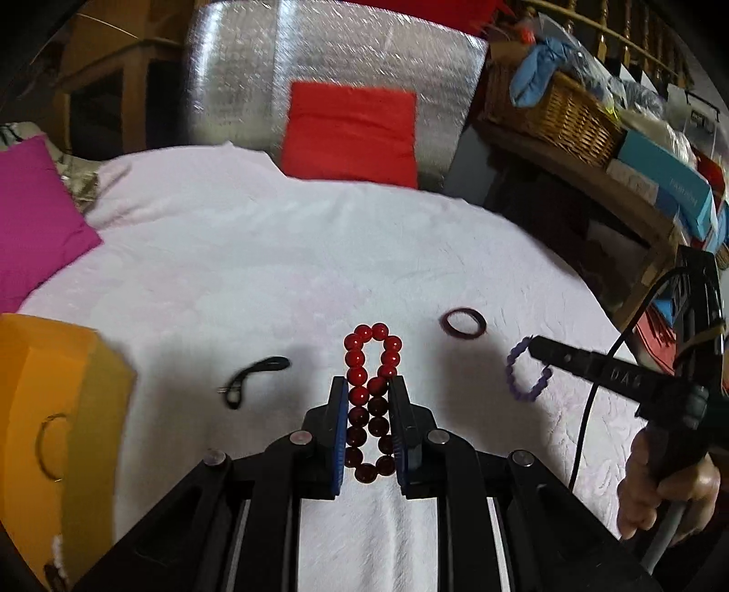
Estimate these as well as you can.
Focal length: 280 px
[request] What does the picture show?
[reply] A black gripper is at a string of red beads over a white cloth-covered surface, with other small bands and bracelets lying around, an orange box on the left and a hand holding a black device on the right.
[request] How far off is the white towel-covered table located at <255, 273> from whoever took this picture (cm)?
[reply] About 30.3 cm
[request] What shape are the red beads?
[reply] Round, like little balls
